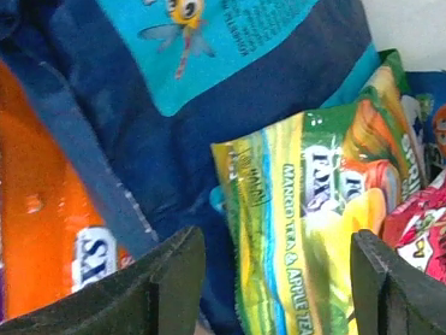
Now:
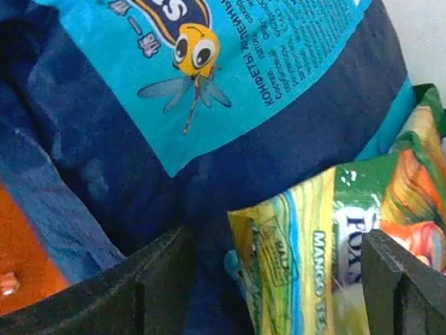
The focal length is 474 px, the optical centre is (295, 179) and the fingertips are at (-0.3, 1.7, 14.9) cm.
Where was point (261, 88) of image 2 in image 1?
[238, 41]
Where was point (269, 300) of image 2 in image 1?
[247, 218]
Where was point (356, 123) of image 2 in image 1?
[322, 76]
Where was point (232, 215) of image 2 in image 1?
[215, 146]
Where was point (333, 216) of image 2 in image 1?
[301, 153]
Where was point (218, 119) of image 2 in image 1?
[203, 67]
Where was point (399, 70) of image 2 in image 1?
[363, 34]
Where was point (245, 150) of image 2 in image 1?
[226, 92]
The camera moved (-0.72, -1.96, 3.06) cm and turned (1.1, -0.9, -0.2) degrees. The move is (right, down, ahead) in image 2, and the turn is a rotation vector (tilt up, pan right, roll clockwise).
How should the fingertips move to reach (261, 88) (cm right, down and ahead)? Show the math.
In image 1: (238, 41)
Lens distortion: small
Without the rotation = (238, 41) rotated by (-1.1, 0.9, 0.2) degrees = (246, 51)
Parallax in y = 51 - 88 = -37 px
Pixels from centre = 51 - 179 = -128 px
Depth = (focal length * move down - pixels from centre * move ahead) / parallax = (474 * (-1.96) - (-128) * 3.06) / (-37) = (-929.04 - (-391.68)) / (-37) = -537.36 / (-37) = 14.5 cm
Right of the camera = (x - centre x) * depth / focal length = (261 - 295) * 14.5 / 474 = -1.0 cm
Down from the camera = (y - centre y) * depth / focal length = (88 - 179) * 14.5 / 474 = -2.8 cm
Offset = (right, down, depth) - fingertips = (-1.0, -2.8, 14.5) - (-0.3, 1.7, 14.9) = (-0.7, -4.5, -0.4) cm
Would closing now pinch that exact spot? no
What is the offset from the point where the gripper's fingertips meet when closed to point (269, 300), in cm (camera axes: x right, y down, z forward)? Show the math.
In image 1: (247, 218)
Lens distortion: small
Without the rotation = (247, 218) rotated by (-1.1, 0.9, 0.2) degrees = (254, 227)
Parallax in y = 227 - 300 = -73 px
Pixels from centre = 227 - 179 = 48 px
Depth = (focal length * move down - pixels from centre * move ahead) / parallax = (474 * (-1.96) - 48 * 3.06) / (-73) = (-929.04 - 146.88) / (-73) = -1075.92 / (-73) = 14.7 cm
Right of the camera = (x - centre x) * depth / focal length = (269 - 295) * 14.7 / 474 = -0.8 cm
Down from the camera = (y - centre y) * depth / focal length = (300 - 179) * 14.7 / 474 = 3.8 cm
Offset = (right, down, depth) - fingertips = (-0.8, 3.8, 14.7) - (-0.3, 1.7, 14.9) = (-0.5, 2.1, -0.2) cm
Would closing now pinch that exact spot? maybe
